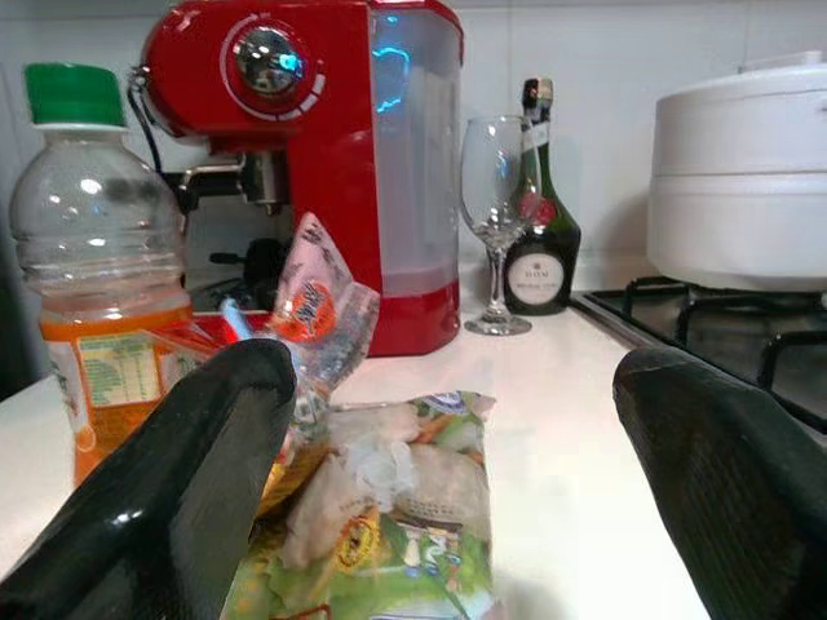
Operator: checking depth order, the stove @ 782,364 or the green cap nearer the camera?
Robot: green cap
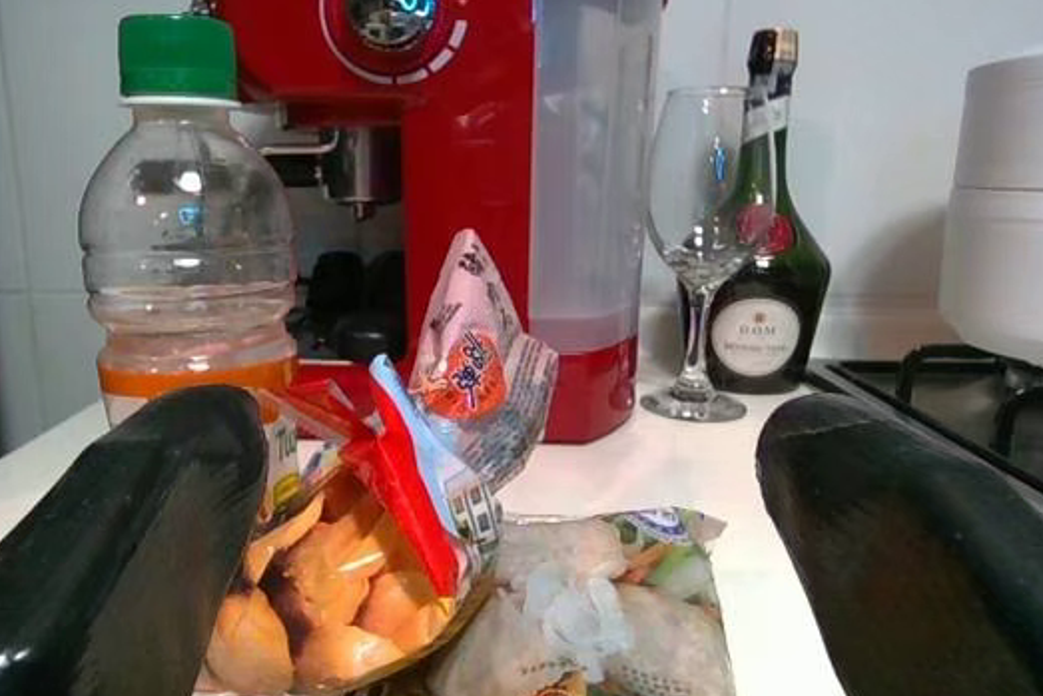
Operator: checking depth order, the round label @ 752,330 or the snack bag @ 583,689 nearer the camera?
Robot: snack bag
